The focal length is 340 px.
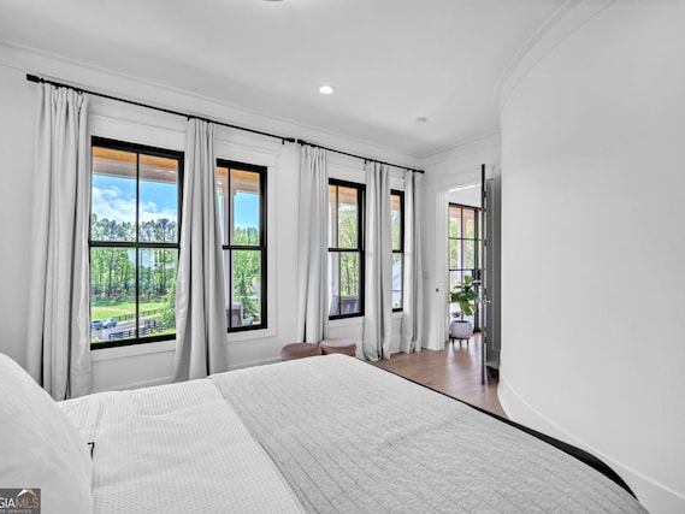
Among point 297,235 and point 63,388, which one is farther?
point 297,235

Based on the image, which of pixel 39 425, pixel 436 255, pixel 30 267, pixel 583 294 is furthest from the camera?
pixel 436 255

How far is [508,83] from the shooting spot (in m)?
2.80

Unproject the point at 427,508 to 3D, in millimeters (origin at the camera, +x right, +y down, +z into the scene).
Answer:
(211, 617, 824)

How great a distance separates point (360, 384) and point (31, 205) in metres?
2.76

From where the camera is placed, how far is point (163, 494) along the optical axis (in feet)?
2.79

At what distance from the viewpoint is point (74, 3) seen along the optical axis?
208 centimetres

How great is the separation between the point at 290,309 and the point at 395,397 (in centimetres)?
243

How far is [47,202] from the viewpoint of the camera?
254cm

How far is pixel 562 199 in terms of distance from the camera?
221cm

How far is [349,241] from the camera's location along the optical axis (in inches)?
177

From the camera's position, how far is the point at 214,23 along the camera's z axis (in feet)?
7.29

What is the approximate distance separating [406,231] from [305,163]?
183 cm

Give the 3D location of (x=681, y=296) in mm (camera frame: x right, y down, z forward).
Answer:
(1589, 186, 1546)

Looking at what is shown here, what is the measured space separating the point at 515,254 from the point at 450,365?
194 cm

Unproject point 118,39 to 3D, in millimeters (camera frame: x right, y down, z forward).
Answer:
(-1563, -1525, 2402)

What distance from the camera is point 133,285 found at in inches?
120

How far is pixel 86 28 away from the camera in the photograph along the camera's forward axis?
2297 millimetres

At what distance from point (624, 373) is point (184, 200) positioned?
341cm

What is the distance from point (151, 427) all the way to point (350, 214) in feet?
11.8

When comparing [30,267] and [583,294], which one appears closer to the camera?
[583,294]

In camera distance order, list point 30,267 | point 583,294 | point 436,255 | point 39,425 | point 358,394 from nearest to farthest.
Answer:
point 39,425
point 358,394
point 583,294
point 30,267
point 436,255

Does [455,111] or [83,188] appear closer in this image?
[83,188]
